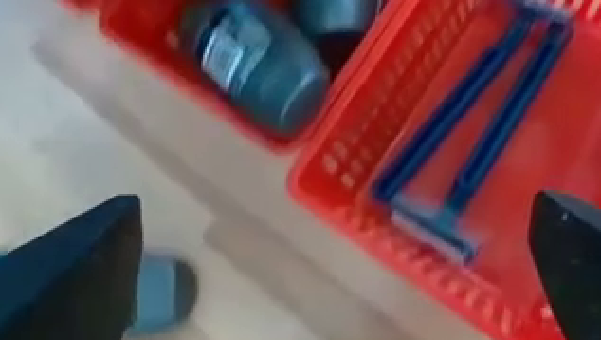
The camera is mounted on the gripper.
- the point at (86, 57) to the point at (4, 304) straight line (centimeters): 29.1
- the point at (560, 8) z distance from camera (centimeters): 26.2
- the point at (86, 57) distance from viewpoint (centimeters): 33.5
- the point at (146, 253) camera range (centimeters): 30.1
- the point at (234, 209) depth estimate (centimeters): 29.6
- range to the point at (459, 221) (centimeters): 26.5
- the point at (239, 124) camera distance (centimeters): 24.1
